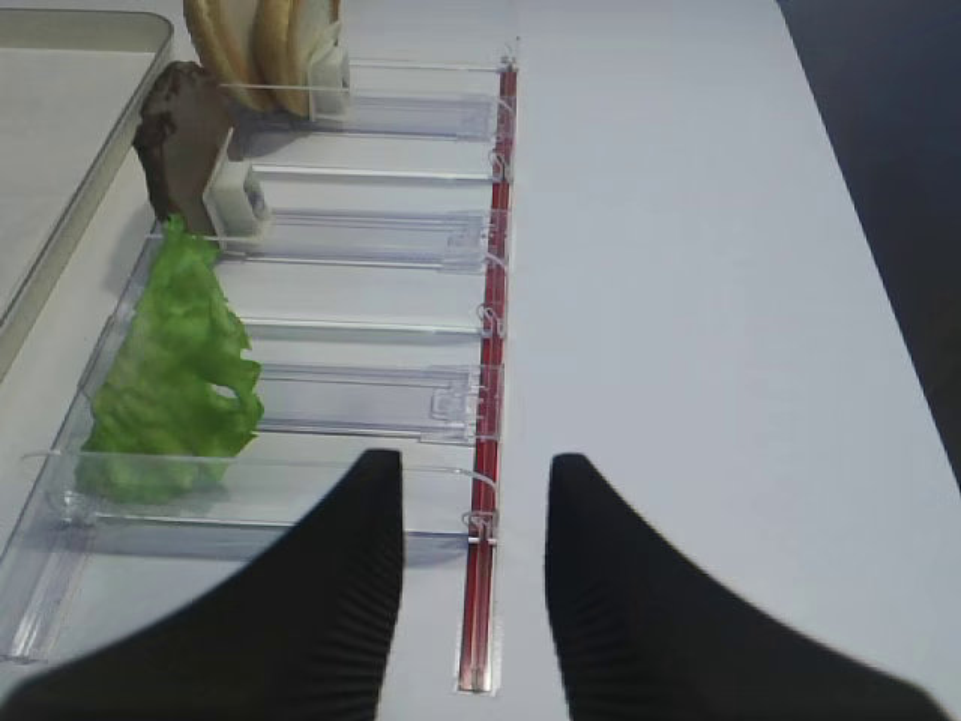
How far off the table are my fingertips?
The drop is 0.175 metres.
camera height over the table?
It's 0.287 metres up.
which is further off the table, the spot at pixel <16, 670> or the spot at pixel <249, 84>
It's the spot at pixel <249, 84>.
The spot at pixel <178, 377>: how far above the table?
Its height is 0.056 metres.
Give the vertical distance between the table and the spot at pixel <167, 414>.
Its height is 0.041 metres.
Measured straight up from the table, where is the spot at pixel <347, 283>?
Its height is 0.000 metres.
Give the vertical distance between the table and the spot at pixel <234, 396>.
Its height is 0.050 metres.
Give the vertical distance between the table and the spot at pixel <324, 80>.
Its height is 0.038 metres.
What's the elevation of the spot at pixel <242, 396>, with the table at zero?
Its height is 0.056 metres.
